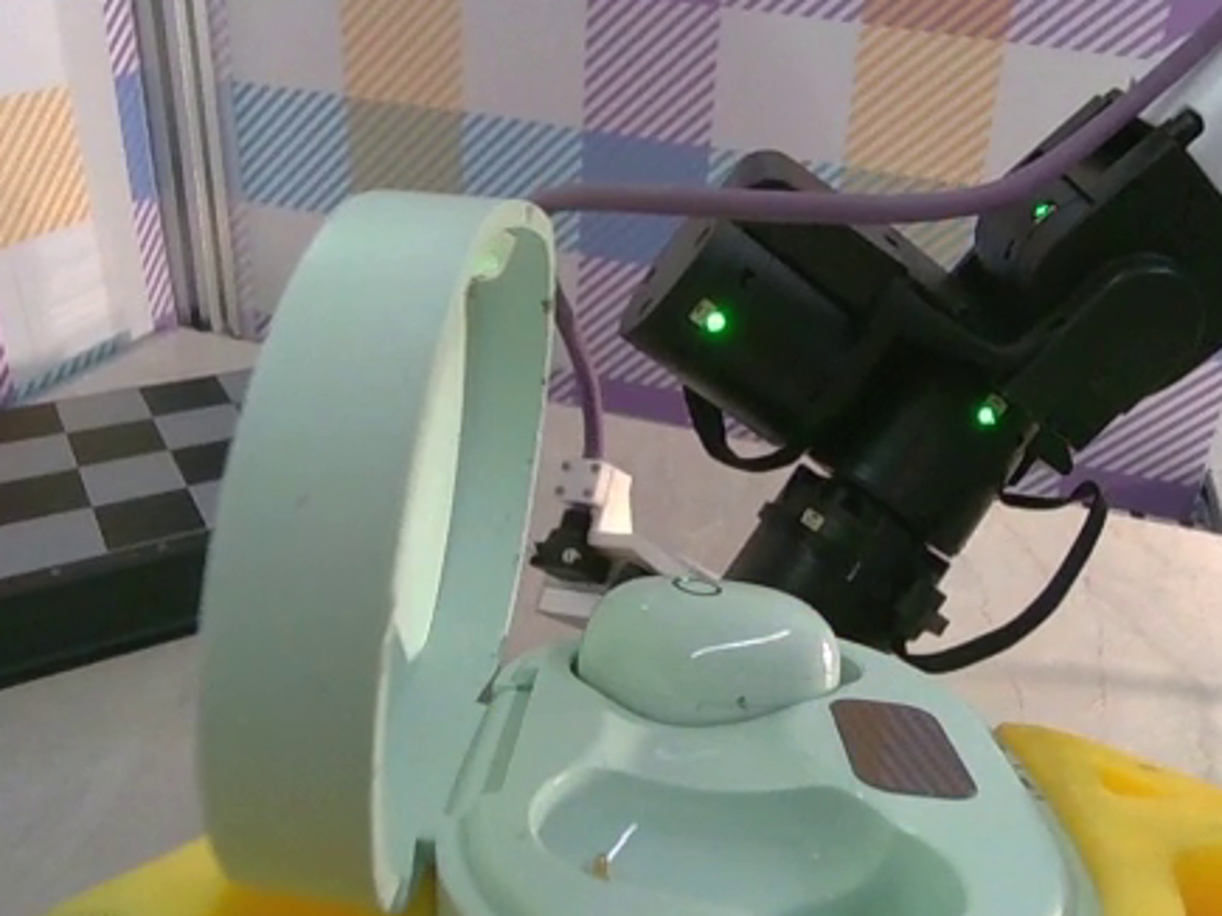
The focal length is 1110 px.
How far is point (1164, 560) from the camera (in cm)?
61.3
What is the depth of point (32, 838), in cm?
38.0
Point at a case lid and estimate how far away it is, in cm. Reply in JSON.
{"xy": [363, 566], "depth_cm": 5.3}
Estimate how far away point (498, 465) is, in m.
0.097
